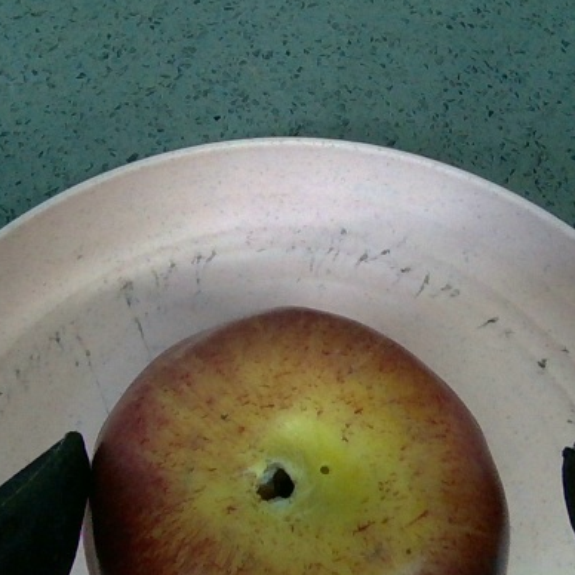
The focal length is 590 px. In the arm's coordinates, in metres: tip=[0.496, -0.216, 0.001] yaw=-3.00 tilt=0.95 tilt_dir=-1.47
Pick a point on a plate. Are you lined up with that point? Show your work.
Plate: at (17, 354)
Where the gripper would land if it went straight down: (318, 459)
Gap right in the image ≈ -0.072 m
Gap up in the image ≈ 0.036 m
Image right, in the arm's axes = (cos(yaw), sin(yaw)) = (cos(-3.00), sin(-3.00)) = (-0.990, -0.141)
Image up, in the arm's axes = (-sin(yaw), cos(yaw)) = (0.141, -0.990)
Move = gap right × image right + gap up × image up = -0.072 × (-0.990, -0.141) + 0.036 × (0.141, -0.990) = (0.076, -0.025) m
Target = tip + move = (0.496, -0.216) + (0.076, -0.025) = (0.572, -0.241) m
Distance to move = √(0.076² + (-0.025)²) = 0.080 m
Lined up (within 0.02 m)? 0.080 ≥ 0.02, so no
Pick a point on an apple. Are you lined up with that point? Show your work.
Apple: at (300, 522)
Where the gripper would land if it went straight down: (318, 459)
Gap right in the image ≈ -0.006 m
Gap up in the image ≈ -0.012 m
Image right, in the arm's axes = (cos(yaw), sin(yaw)) = (cos(-3.00), sin(-3.00)) = (-0.990, -0.141)
Image up, in the arm's axes = (-sin(yaw), cos(yaw)) = (0.141, -0.990)
Move = gap right × image right + gap up × image up = -0.006 × (-0.990, -0.141) + (-0.012) × (0.141, -0.990) = (0.004, 0.013) m
Target = tip + move = (0.496, -0.216) + (0.004, 0.013) = (0.500, -0.203) m
Distance to move = √(0.004² + 0.013²) = 0.014 m
Lined up (within 0.02 m)? 0.014 < 0.02, so yes
